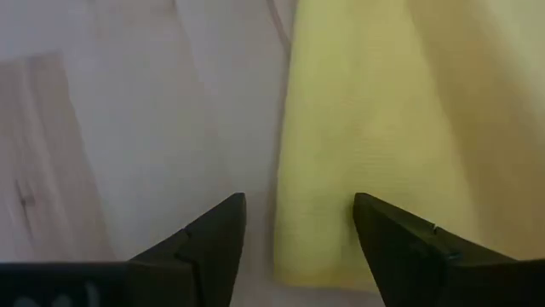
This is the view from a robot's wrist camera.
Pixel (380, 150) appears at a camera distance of 11.8 cm.
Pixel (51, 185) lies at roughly 10.5 cm from the camera.
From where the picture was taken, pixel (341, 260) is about 10.9 cm away.
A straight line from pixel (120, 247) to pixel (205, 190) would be 3.8 cm long.
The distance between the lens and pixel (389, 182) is 11.6 cm.
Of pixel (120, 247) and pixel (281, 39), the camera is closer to pixel (120, 247).
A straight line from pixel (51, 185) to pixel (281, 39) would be 11.1 cm long.
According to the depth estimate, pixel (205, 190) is 11.0 cm from the camera.
